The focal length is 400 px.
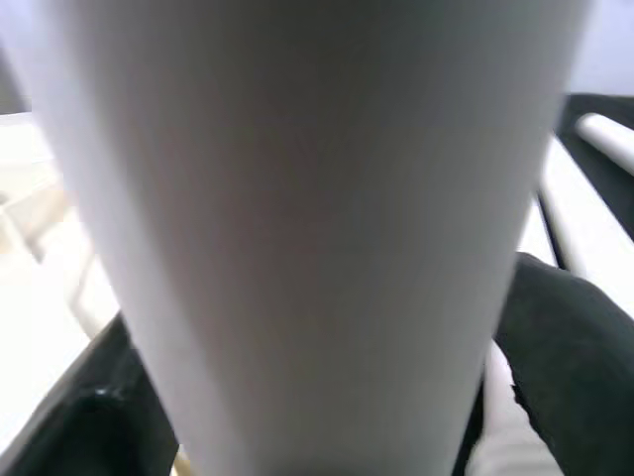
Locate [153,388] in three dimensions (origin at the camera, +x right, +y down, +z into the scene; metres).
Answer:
(-0.026, 0.025, 0.063)

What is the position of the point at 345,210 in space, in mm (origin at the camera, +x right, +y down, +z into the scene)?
(3, -2, 44)

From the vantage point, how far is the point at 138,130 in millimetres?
42

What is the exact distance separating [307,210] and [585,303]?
0.05 meters

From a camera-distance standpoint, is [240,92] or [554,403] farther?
[554,403]

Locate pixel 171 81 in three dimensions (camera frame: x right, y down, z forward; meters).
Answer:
(-0.014, -0.015, 0.039)

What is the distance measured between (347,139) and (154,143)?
20 mm

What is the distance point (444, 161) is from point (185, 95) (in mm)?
28

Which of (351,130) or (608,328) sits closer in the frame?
(351,130)

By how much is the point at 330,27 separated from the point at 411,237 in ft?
0.08

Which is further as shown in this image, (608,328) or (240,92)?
(608,328)

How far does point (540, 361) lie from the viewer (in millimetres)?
68

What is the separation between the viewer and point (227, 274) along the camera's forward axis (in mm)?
48

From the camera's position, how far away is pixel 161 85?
0.04 m

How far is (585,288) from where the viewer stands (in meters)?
0.07

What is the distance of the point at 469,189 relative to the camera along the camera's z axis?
1.90 inches

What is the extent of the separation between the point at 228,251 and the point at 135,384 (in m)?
0.03

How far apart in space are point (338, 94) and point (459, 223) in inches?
0.91

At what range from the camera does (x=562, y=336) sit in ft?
0.21

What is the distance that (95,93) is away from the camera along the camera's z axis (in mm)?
42

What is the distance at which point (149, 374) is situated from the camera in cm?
6.3
